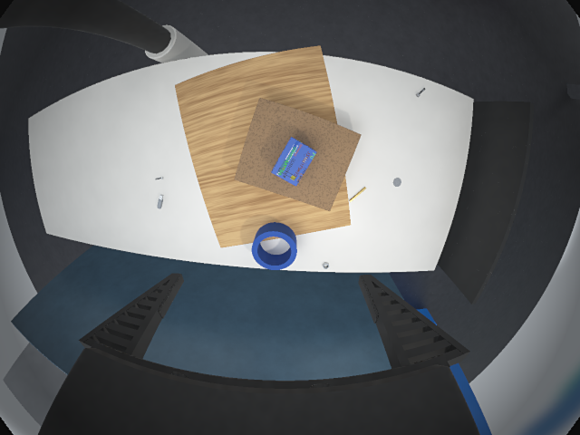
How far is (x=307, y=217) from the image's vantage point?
0.502m

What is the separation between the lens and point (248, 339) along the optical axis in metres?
0.568

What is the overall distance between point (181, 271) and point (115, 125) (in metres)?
0.630

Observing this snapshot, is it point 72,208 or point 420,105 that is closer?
point 420,105

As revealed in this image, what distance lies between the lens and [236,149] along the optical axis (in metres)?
0.443

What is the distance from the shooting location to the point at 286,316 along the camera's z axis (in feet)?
2.187

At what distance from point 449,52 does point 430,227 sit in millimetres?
1230

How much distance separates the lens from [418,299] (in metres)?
1.505

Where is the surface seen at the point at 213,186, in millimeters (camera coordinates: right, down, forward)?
(-174, -71, 474)

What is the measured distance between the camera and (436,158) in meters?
0.440

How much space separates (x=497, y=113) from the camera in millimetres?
333

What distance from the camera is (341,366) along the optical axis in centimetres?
49.1

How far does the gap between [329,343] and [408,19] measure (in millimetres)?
1628

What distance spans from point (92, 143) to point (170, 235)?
1.221 ft

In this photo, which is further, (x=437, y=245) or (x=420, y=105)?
(x=437, y=245)

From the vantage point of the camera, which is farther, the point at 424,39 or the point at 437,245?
the point at 424,39

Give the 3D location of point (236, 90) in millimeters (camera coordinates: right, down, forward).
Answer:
(-110, -265, 393)
